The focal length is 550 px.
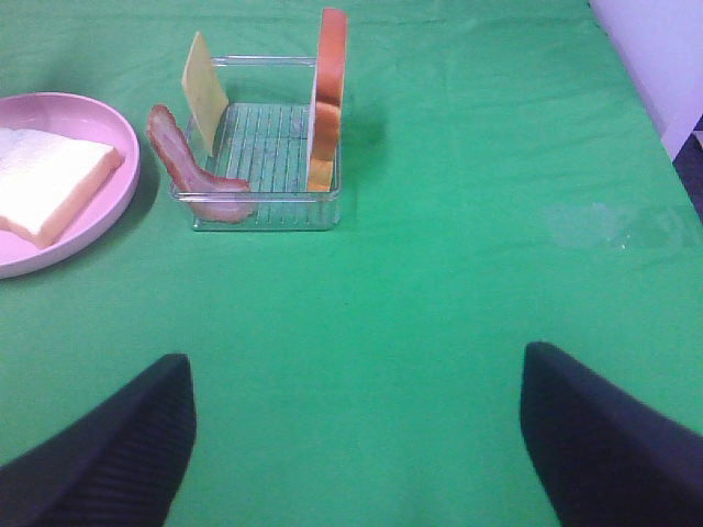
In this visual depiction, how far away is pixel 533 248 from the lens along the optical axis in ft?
1.48

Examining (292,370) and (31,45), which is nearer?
(292,370)

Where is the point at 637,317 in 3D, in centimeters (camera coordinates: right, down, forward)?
(21.2, 5.5, 41.0)

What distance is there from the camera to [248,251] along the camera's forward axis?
44.5cm

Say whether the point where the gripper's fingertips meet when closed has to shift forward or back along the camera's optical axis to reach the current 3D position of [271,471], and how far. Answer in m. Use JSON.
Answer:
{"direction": "forward", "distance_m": 0.218}

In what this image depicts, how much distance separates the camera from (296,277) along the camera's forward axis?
0.43 meters

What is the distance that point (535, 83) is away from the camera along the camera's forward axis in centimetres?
59.3

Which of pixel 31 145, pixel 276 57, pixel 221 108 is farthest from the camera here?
pixel 276 57

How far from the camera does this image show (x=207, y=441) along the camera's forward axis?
349 mm

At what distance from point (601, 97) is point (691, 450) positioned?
577 millimetres

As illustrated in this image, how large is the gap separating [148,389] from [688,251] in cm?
47.0

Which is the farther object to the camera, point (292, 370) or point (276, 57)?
point (276, 57)

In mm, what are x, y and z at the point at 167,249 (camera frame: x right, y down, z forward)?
(-149, 5, 446)

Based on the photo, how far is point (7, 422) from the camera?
0.36 metres

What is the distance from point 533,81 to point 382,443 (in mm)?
427

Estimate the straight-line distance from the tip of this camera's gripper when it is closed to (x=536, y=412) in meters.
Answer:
0.04

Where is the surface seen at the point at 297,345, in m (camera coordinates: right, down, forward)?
(-0.039, 0.073, 0.392)

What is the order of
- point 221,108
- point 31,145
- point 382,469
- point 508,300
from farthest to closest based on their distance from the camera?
point 221,108 > point 31,145 > point 508,300 > point 382,469

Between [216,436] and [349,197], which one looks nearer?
[216,436]

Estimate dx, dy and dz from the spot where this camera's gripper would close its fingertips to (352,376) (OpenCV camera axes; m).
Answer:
(0.000, 0.060, 0.257)

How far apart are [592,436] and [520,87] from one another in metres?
0.56

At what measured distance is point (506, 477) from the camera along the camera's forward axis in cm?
33.8

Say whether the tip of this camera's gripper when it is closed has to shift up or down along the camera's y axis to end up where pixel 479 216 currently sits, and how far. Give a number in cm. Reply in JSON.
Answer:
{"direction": "up", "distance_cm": 5.4}

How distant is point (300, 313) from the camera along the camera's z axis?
40.9 cm

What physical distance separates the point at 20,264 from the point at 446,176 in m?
0.35

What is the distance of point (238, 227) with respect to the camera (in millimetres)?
459

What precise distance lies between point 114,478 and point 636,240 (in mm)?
464
